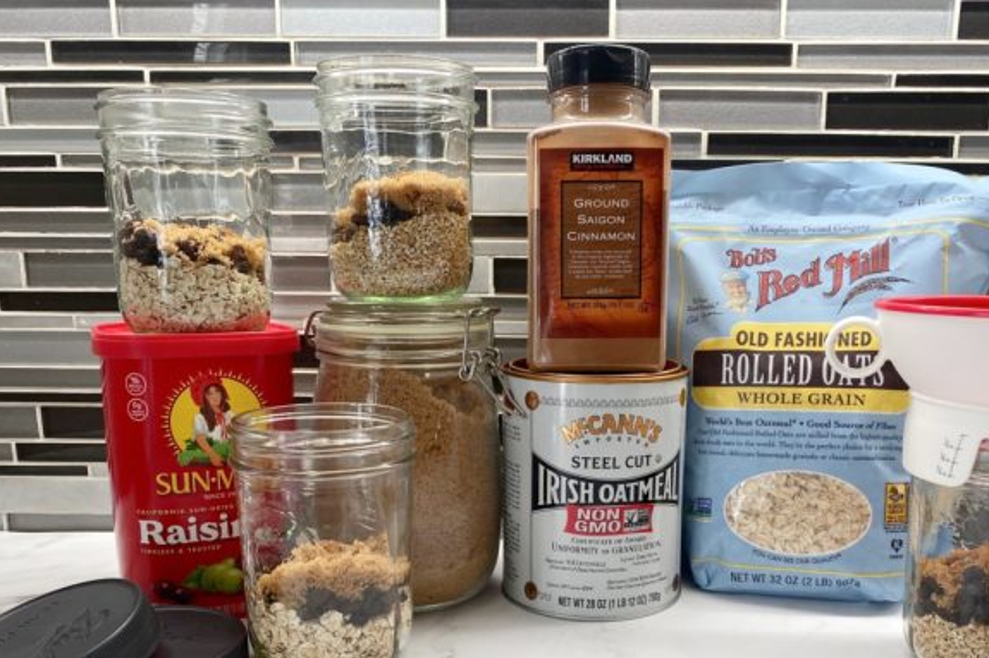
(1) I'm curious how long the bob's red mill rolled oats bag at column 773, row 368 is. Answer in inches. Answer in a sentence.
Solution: In real life, the bob's red mill rolled oats bag at column 773, row 368 is about 10in long.
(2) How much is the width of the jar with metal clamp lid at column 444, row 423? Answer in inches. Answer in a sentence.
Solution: The width across the jar with metal clamp lid at column 444, row 423 works out to 4in.
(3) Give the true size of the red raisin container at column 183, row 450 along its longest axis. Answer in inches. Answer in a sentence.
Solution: The estimated length of the red raisin container at column 183, row 450 is 6in.
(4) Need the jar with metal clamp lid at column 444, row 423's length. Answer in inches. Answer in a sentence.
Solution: Physically, the jar with metal clamp lid at column 444, row 423 is about 7in in length.
